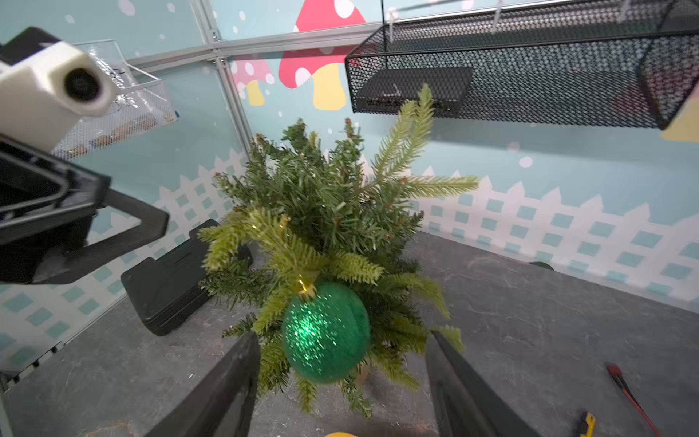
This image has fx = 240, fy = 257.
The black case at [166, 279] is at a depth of 538 mm.
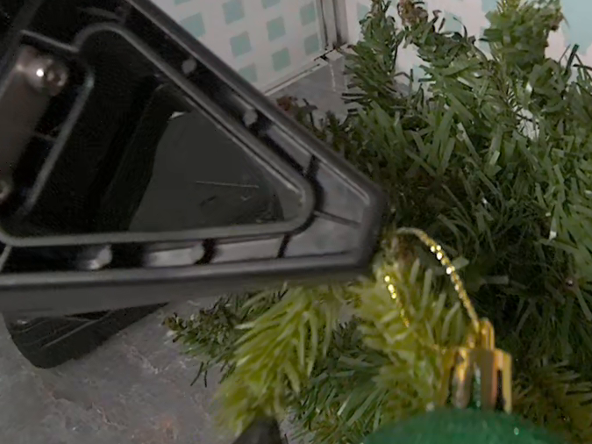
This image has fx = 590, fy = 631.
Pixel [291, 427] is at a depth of 157 mm.
